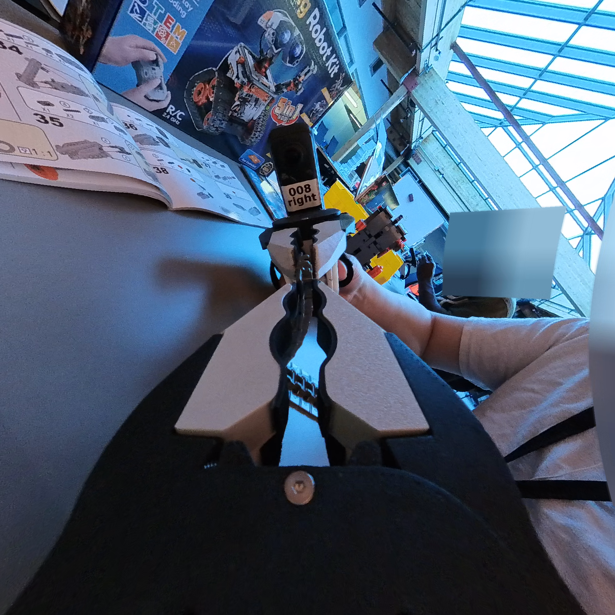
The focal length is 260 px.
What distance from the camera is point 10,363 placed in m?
0.095

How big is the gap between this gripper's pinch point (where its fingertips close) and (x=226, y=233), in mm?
164

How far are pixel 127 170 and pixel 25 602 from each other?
8.36 inches

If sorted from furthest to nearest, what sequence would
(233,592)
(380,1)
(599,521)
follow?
(380,1)
(599,521)
(233,592)

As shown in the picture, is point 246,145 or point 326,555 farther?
point 246,145

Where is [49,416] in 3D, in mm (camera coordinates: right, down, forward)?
(-95, 40, 95)

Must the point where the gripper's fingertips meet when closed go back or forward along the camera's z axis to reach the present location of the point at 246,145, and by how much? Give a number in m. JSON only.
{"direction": "forward", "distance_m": 0.271}

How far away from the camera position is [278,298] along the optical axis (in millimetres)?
116

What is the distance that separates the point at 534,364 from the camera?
0.363 m

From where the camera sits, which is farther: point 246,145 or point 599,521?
point 246,145

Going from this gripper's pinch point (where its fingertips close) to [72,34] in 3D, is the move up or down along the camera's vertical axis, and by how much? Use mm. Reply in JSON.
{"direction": "up", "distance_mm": 238}

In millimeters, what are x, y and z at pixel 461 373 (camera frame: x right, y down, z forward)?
(261, 113, 439)

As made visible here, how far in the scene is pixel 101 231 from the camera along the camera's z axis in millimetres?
158

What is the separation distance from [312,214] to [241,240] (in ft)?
0.279

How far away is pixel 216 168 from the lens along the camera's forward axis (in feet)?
1.178

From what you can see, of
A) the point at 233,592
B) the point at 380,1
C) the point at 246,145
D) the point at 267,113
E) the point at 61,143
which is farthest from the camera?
the point at 380,1

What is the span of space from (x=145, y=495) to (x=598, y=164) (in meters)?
7.955

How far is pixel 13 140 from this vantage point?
13.9 cm

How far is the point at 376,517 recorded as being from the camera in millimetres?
46

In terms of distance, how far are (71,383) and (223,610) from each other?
109 millimetres

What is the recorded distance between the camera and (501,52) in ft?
15.536

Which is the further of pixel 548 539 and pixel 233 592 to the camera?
pixel 548 539

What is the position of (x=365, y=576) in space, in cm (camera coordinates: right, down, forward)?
(0.9, 4.2, 4.0)

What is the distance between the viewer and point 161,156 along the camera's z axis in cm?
25.0

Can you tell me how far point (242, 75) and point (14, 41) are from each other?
225mm

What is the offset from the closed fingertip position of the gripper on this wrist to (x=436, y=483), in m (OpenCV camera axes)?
(0.027, 0.051, -0.099)

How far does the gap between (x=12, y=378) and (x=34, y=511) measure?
0.150 ft
